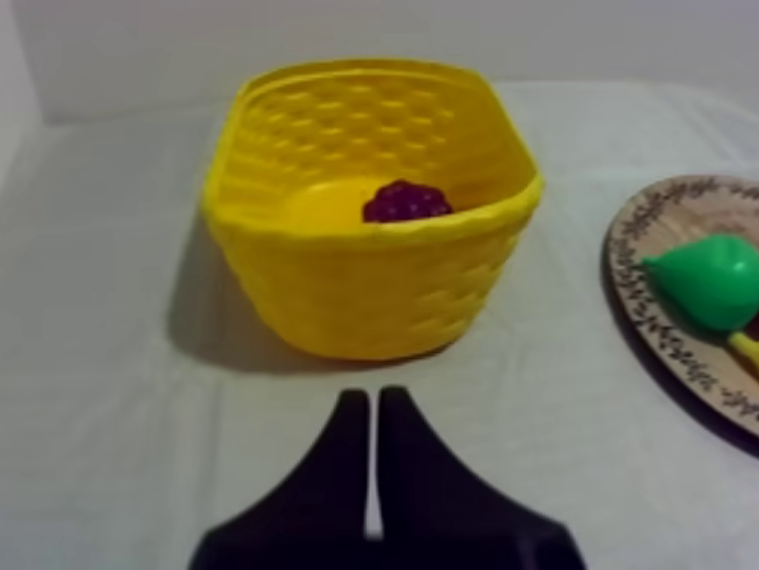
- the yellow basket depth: 31 centimetres
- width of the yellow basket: 17 centimetres
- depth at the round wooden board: 47 centimetres
